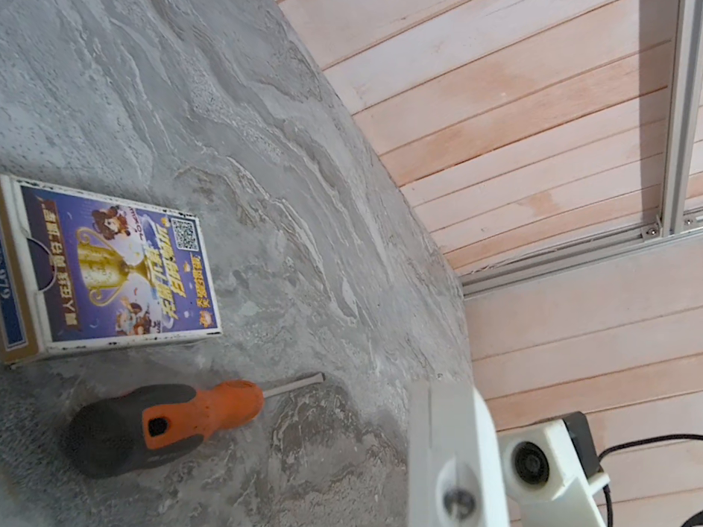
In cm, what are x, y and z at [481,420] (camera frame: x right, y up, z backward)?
(2.3, -2.6, -8.4)

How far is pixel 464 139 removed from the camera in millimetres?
662

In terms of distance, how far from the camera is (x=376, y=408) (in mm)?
449

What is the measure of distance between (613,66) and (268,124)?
0.42 meters

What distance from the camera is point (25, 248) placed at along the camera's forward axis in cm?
20.1

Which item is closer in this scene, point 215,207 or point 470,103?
point 215,207

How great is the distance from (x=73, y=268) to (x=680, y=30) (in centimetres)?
56.1

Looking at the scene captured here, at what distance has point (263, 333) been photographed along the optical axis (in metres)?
0.34

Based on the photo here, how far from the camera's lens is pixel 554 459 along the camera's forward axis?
20.4cm

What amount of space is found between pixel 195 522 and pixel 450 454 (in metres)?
0.21

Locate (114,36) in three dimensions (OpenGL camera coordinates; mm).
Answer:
(-113, 105, -298)

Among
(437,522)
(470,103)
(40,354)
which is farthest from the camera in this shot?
(470,103)

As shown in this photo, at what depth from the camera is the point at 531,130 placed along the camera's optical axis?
64.9 centimetres

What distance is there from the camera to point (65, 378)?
219 mm

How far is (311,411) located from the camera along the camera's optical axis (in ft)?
1.17

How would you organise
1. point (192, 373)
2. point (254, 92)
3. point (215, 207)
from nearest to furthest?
point (192, 373) → point (215, 207) → point (254, 92)

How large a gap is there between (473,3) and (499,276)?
48.0cm

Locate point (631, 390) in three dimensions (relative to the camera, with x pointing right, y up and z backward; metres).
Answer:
(0.452, -0.192, -0.723)

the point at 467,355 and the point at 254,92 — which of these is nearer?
the point at 254,92

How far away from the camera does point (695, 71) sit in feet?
1.68

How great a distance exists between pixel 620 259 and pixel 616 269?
19 millimetres

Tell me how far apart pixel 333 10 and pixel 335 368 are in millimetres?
333

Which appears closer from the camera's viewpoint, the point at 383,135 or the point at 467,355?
the point at 383,135
